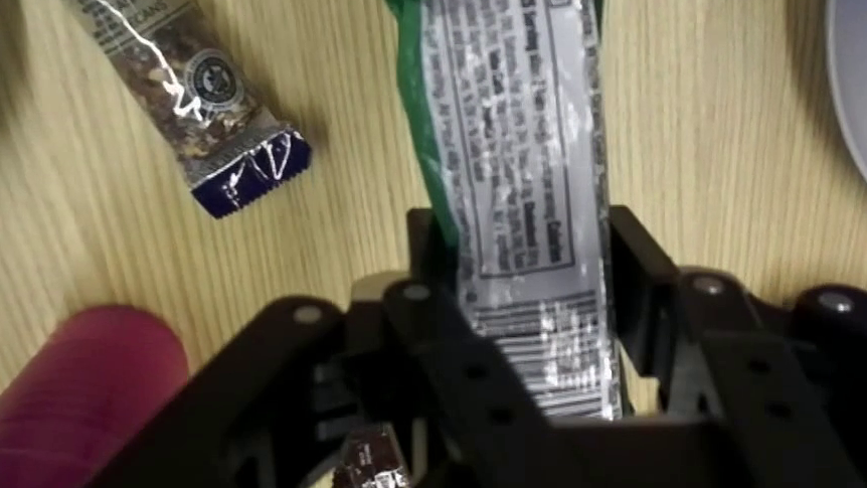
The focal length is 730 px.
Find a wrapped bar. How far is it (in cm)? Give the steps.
Position in the image: (517, 115)
Edge pixels: (417, 158), (605, 146)
Span in pixels = sqrt((605 - 417)**2 + (158 - 146)**2) = 188 px
Physical span ~ 3.5 cm
Depth = focal length * physical span / span in pixels = 730 * 3.5 / 188 = 13.6 cm
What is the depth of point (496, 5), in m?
0.13
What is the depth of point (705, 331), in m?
0.11
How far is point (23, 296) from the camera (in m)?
0.29
